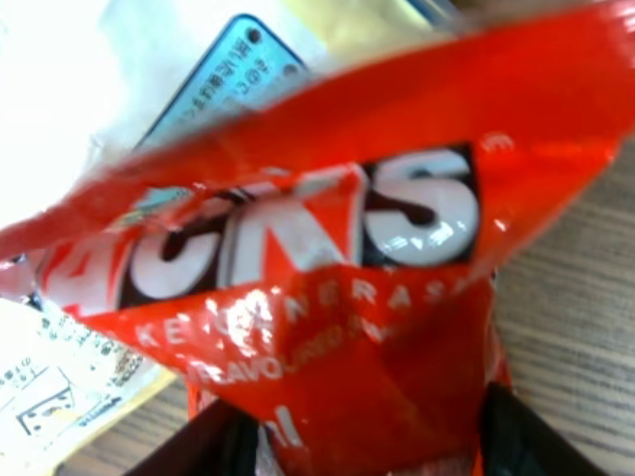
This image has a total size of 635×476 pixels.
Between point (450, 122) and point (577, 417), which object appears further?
point (577, 417)

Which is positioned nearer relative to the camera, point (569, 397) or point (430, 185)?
point (430, 185)

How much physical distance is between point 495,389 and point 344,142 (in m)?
0.053

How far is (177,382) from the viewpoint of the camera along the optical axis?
169 millimetres

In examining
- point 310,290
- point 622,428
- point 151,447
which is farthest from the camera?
point 151,447

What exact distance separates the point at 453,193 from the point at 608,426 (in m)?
0.097

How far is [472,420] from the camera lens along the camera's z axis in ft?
0.265

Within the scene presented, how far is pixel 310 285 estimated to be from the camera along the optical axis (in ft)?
0.204

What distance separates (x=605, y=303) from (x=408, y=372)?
6.3 cm

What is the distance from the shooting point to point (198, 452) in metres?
0.067

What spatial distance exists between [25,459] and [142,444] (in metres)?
0.047

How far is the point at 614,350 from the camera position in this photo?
10.7cm

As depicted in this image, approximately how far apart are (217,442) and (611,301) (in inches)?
3.54

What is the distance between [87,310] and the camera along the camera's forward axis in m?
0.072

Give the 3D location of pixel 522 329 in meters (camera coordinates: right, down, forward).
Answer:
(0.052, 0.023, 0.114)

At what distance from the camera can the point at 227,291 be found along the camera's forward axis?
0.210 ft

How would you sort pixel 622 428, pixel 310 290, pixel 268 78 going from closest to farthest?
pixel 310 290 < pixel 268 78 < pixel 622 428

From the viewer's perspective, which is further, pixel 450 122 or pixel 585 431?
pixel 585 431

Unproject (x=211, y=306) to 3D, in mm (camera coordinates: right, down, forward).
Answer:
(-14, 9, 65)

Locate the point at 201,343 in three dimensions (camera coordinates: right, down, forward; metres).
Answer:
(-0.016, 0.015, 0.067)

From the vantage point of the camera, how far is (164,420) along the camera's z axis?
0.597ft

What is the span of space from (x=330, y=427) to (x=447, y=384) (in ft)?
0.065

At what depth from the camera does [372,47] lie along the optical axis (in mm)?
87
